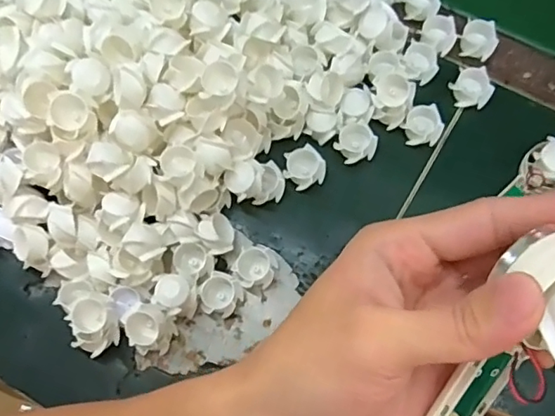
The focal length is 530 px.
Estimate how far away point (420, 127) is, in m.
0.411
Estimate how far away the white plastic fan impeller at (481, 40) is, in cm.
43.3
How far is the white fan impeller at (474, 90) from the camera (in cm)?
42.2
